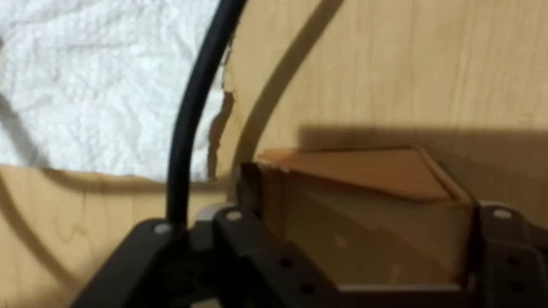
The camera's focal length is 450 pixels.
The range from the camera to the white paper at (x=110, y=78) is 15.0 cm.
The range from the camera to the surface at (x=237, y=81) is 16.1 cm.
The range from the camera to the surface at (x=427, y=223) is 13.7 cm.
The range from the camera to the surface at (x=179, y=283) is 11.5 cm.
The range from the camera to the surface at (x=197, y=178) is 16.2 cm.
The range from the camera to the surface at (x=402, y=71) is 17.2 cm.
